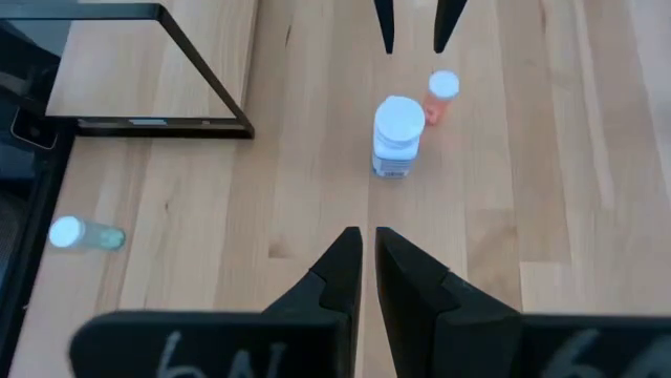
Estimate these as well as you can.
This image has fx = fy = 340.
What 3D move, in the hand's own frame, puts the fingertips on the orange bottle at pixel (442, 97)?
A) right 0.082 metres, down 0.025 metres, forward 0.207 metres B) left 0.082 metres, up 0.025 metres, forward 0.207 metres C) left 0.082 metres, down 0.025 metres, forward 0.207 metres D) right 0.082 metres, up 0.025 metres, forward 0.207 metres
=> D
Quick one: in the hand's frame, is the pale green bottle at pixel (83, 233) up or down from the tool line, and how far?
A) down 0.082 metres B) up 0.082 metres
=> A
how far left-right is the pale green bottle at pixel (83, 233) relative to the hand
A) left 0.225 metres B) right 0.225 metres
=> A
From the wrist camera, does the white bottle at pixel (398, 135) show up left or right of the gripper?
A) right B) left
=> A
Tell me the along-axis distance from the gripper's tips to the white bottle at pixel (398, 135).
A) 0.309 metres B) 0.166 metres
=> B
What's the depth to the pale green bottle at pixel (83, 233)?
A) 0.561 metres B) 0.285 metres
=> B
